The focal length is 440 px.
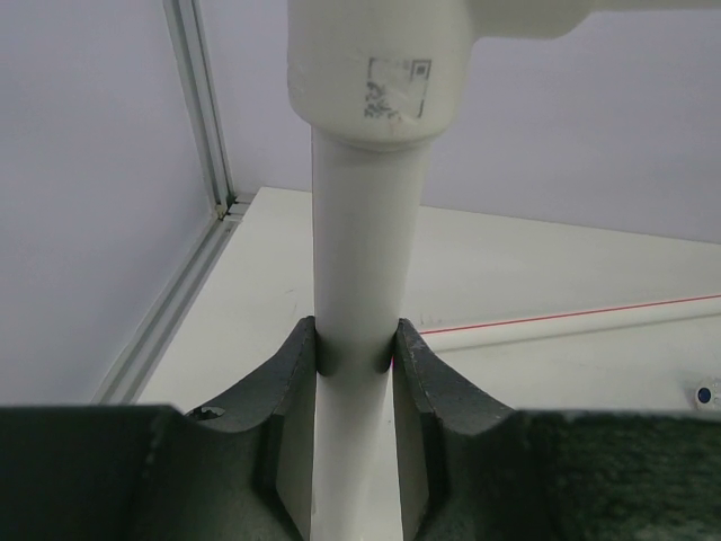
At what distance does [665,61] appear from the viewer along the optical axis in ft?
1.576

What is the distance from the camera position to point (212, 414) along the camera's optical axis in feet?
0.238

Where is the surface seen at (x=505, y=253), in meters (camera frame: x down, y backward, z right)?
(-0.032, -0.585, 0.188)

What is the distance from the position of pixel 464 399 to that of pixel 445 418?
0.043 ft

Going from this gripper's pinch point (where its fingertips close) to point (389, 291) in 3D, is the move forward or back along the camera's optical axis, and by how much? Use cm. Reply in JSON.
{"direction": "back", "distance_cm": 3.1}

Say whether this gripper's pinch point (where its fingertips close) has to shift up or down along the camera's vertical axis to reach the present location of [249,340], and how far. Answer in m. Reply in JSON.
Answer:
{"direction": "down", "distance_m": 0.050}

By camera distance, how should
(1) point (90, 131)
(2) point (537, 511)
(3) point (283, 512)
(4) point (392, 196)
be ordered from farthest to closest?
(1) point (90, 131)
(4) point (392, 196)
(3) point (283, 512)
(2) point (537, 511)

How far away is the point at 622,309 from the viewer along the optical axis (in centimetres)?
51.6

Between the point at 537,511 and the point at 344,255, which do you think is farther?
the point at 344,255

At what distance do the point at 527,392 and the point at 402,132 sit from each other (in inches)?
16.01

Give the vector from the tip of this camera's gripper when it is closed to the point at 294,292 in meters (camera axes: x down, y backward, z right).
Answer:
(0.000, -0.372, -0.079)

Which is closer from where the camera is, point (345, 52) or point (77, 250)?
point (345, 52)

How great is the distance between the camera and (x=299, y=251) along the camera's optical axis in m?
0.573

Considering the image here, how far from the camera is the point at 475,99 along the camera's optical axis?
539 mm

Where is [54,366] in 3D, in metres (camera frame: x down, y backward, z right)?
(0.084, -0.411, -0.291)

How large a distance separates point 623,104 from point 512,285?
0.250 m

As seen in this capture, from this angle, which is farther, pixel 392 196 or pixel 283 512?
pixel 392 196

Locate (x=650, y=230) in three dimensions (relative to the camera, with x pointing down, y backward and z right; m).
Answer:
(-0.067, -0.623, 0.409)

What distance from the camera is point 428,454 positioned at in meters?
0.065

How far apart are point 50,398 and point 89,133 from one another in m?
0.253

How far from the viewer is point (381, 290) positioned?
0.381ft

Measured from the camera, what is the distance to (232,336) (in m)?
0.473

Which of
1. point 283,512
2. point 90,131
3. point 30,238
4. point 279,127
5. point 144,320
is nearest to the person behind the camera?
point 283,512

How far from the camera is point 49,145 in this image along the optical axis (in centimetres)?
37.3

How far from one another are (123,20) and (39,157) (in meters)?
0.175

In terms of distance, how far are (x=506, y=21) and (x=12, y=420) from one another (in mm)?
93

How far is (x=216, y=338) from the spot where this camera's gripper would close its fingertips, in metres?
0.359
